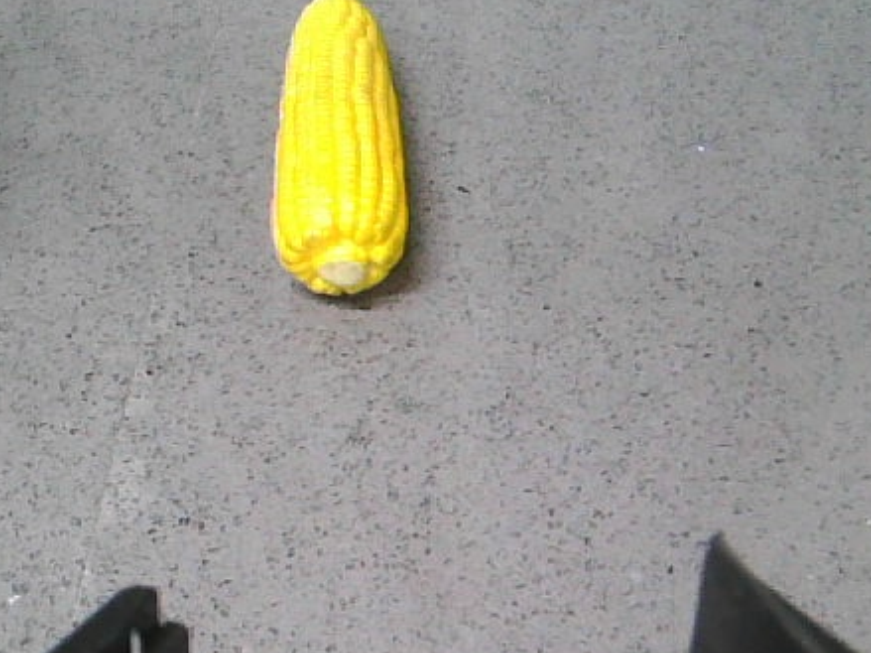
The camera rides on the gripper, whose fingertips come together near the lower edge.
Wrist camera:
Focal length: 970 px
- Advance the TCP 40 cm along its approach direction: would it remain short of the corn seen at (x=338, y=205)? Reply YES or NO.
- NO
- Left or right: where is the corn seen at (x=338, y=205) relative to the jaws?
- Left
